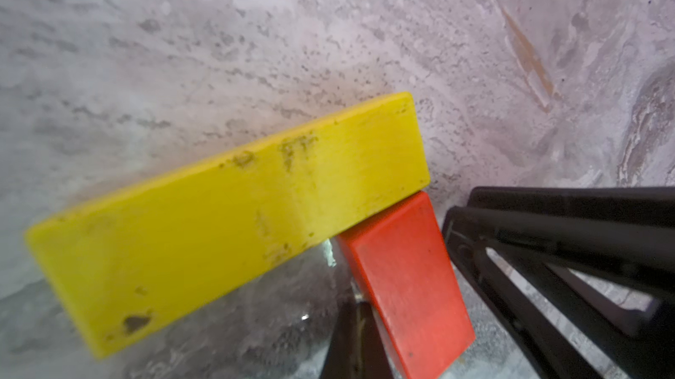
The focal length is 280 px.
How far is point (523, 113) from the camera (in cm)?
12.8
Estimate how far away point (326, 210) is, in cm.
7.5
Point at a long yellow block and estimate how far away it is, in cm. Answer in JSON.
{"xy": [158, 247], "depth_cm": 5.9}
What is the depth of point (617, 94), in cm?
16.1
